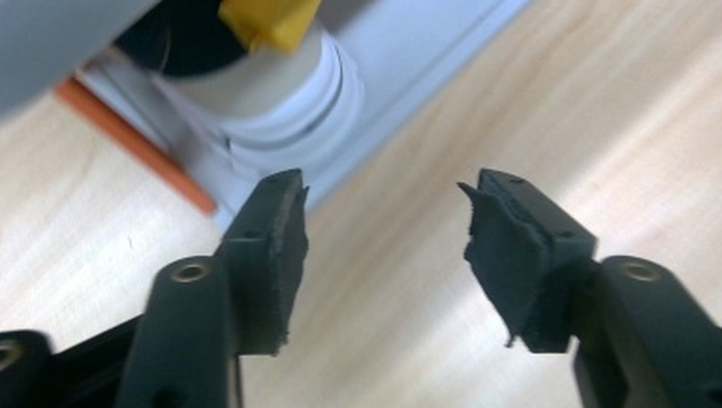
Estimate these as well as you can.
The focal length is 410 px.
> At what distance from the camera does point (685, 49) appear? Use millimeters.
225mm
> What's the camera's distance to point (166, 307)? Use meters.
0.067m
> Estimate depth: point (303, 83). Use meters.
0.166m
